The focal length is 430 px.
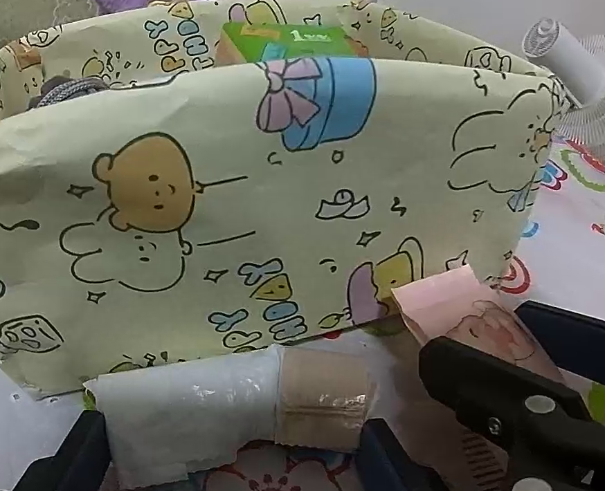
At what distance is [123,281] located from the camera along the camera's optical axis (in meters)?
0.099

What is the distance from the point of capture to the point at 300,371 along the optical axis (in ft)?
0.386

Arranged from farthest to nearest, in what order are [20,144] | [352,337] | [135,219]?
1. [352,337]
2. [135,219]
3. [20,144]

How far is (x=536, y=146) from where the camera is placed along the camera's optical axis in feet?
0.414

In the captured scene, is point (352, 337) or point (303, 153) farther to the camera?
point (352, 337)

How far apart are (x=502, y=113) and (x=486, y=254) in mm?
61

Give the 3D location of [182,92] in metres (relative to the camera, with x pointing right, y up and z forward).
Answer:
(-0.022, 0.030, 0.077)

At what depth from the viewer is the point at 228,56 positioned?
13.9 centimetres

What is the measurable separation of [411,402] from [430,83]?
0.100 m

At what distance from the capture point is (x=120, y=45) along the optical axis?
18.9 cm

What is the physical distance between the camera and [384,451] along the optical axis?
0.096 m

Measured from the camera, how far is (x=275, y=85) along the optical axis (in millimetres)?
83

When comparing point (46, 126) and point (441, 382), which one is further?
point (441, 382)

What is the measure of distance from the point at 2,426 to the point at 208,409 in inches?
3.24

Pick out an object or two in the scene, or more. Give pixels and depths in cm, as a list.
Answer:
- pale yellow cartoon-print storage box [227,213]: 9.7 cm

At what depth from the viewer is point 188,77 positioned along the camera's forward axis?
0.078m

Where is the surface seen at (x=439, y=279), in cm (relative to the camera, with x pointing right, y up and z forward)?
(4.9, -1.1, 14.5)

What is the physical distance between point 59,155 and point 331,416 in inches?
3.72
